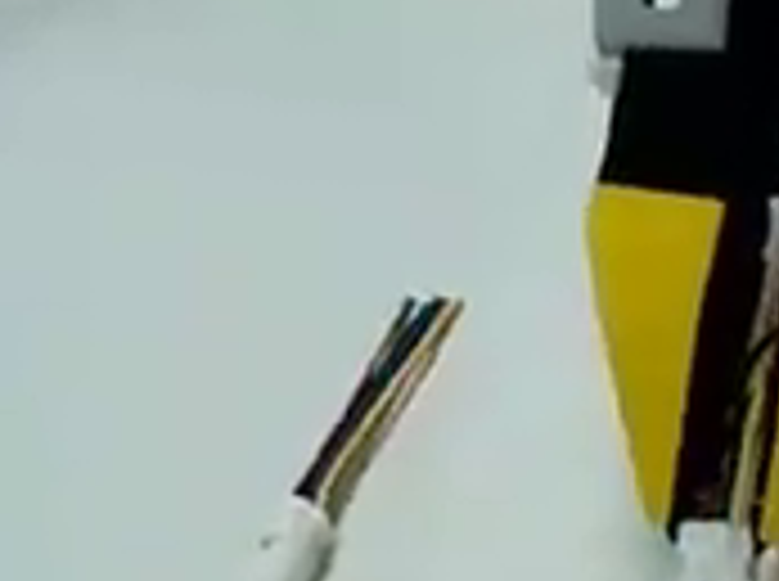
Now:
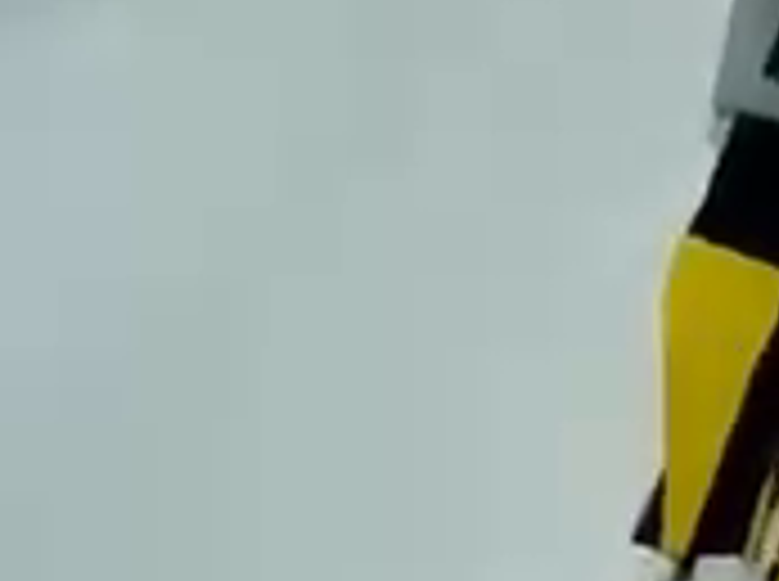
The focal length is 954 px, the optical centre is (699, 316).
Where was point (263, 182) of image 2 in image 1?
[94, 227]
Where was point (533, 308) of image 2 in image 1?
[270, 307]
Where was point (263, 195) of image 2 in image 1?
[93, 238]
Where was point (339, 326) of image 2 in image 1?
[129, 338]
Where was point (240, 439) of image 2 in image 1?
[49, 435]
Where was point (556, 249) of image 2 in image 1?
[297, 256]
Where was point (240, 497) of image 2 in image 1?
[43, 480]
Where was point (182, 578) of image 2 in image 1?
out of view
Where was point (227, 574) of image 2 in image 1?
[27, 538]
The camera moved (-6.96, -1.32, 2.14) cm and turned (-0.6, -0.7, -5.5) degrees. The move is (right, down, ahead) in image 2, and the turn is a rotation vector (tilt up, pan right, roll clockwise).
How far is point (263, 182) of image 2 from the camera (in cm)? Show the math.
Same point in image 1: (94, 227)
Lens distortion: too large to triangulate
Estimated depth ≈ 25.2 cm
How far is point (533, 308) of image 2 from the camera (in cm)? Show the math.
Same point in image 1: (270, 307)
Lens distortion: too large to triangulate
Estimated depth ≈ 20.5 cm
